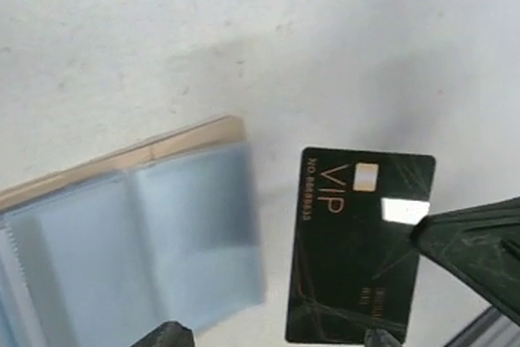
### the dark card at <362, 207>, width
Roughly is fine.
0.05 meters

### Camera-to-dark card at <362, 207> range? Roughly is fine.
0.26 meters

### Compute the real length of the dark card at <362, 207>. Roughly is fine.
0.08 meters

